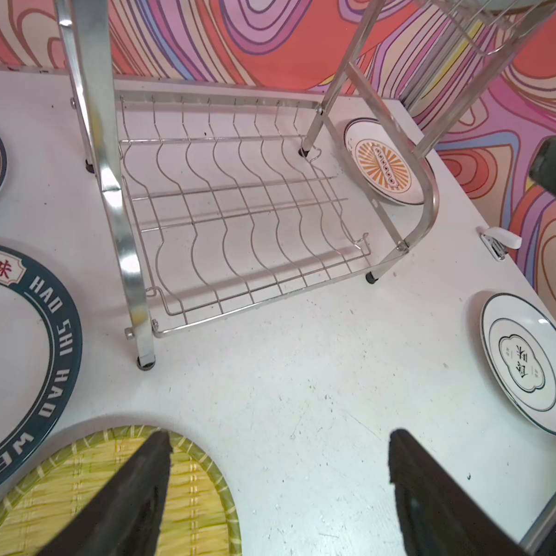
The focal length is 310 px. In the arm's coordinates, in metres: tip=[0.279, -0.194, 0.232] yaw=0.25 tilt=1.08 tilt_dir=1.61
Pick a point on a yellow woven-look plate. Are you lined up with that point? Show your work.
Yellow woven-look plate: at (201, 526)
Spot straight below the gripper: (186, 475)
Error right in the picture ~ 0.017 m
Error up in the picture ~ -0.031 m
Picture right, in the arm's axes = (cos(yaw), sin(yaw)) = (cos(0.25), sin(0.25)) = (0.969, 0.247)
Picture up, in the arm's axes = (-sin(yaw), cos(yaw)) = (-0.247, 0.969)
Move = error right * picture right + error up * picture up = 0.017 * (0.969, 0.247) + (-0.031) * (-0.247, 0.969) = (0.024, -0.026) m
Goal = tip + move = (0.279, -0.194) + (0.024, -0.026) = (0.303, -0.220) m
Distance to move = sqrt(0.024**2 + (-0.026)**2) = 0.035 m
Lined up (within 0.02 m)? 0.035 >= 0.02, so no
